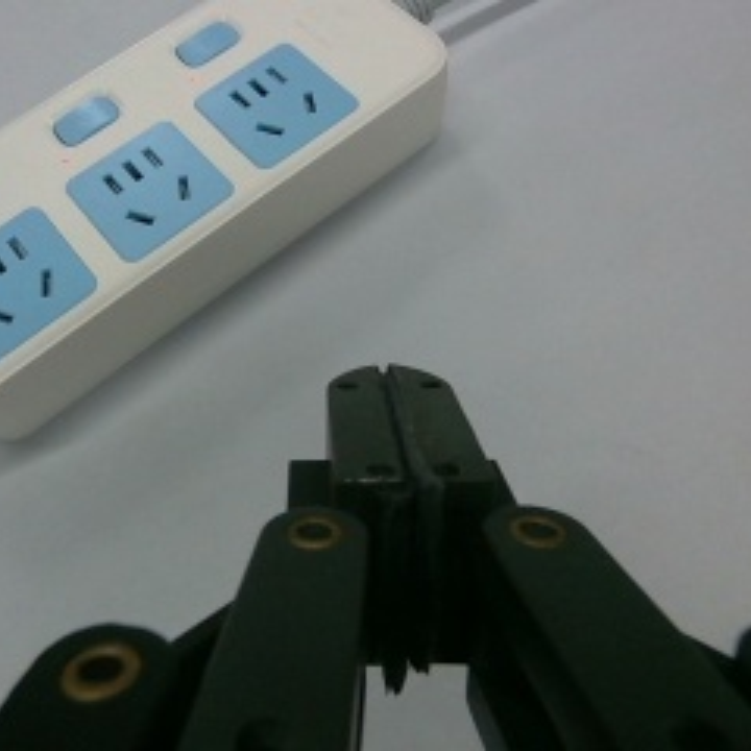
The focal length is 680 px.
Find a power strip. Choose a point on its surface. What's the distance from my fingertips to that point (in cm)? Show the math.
Where the fingertips would meet: pixel (386, 421), depth ≈ 11.4 cm
Power strip: pixel (151, 204), depth ≈ 17.4 cm
Ahead = object depth - fingertip depth = 17.4 - 11.4 = 6.0 cm
Right of the fingertips ≈ -5.5 cm
Down from the fingertips ≈ -5.1 cm
Total distance = √(ahead² + right² + down²) = √(6.0² + (-5.5)² + (-5.1)²) = 9.6 cm
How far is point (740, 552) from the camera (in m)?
0.160
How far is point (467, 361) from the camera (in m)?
0.183
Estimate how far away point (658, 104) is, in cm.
21.3
